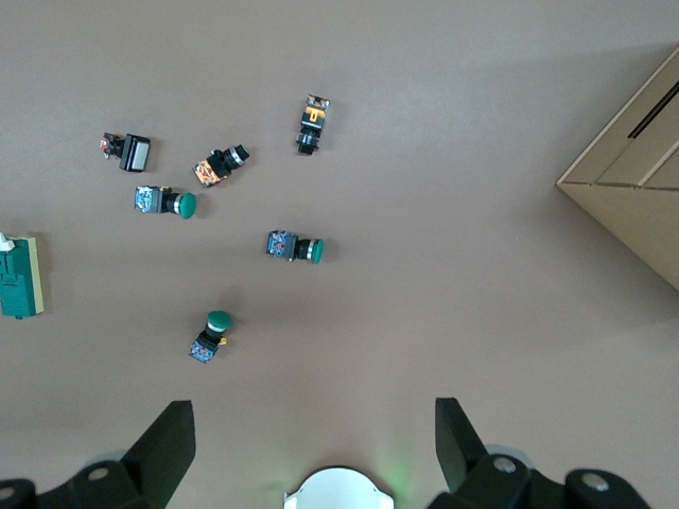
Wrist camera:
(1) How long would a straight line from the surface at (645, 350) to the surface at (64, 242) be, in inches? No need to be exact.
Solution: 36in
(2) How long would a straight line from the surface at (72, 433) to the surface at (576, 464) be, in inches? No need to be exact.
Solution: 34in
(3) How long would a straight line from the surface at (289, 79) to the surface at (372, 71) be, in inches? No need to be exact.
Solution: 5in
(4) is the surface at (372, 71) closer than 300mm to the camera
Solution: No
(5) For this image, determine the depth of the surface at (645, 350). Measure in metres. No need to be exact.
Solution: 0.64m
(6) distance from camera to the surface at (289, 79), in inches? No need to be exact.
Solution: 22in
